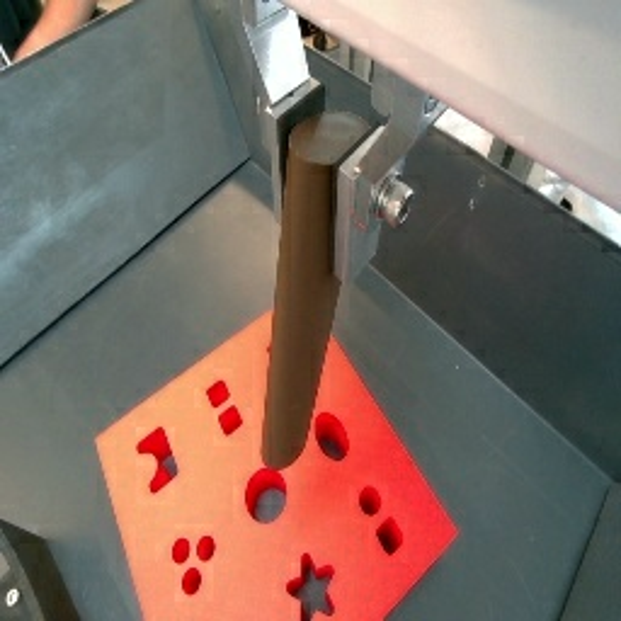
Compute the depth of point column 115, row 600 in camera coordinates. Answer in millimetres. Around 333 mm.
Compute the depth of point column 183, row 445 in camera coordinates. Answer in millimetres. Around 342 mm.
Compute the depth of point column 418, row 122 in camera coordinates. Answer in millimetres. Around 101 mm.
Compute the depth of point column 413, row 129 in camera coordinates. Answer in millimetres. Around 103 mm.
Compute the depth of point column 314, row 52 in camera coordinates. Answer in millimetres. Around 427 mm.
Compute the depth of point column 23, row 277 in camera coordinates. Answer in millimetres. Around 437 mm.
